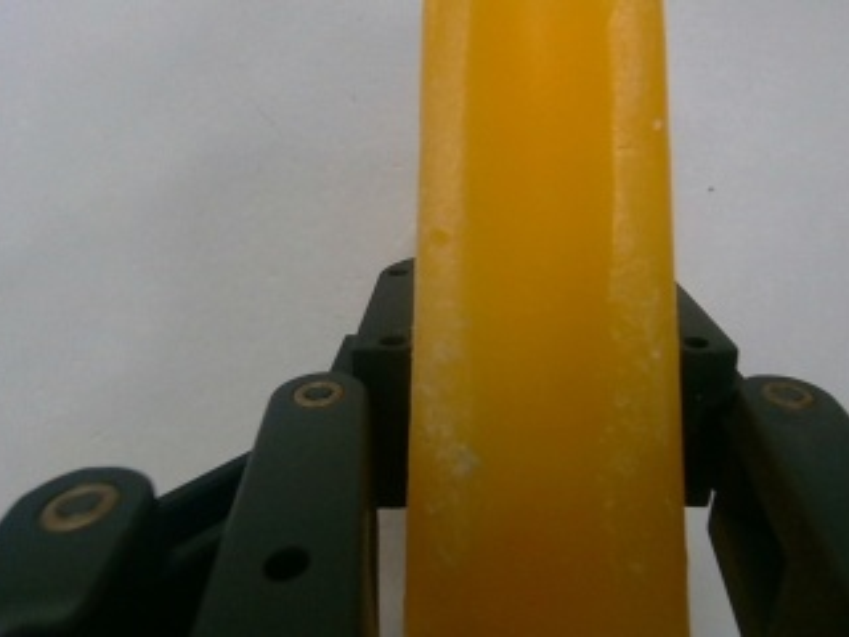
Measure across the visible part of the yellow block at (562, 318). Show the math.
Physical size ≈ 3.3 cm
Edges: (417, 318), (675, 318)
Apparent size = 675 − 417 = 258 px
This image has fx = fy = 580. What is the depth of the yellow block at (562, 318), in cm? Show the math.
Depth = focal length × physical size ÷ apparent size = 580 × 3.3 ÷ 258 = 7.4 cm
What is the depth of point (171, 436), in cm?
12.2
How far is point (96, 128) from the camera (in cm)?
13.1
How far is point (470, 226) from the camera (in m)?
0.07
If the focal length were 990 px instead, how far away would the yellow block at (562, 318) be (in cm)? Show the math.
Depth = focal length × physical size ÷ apparent size = 990 × 3.3 ÷ 258 = 12.7 cm
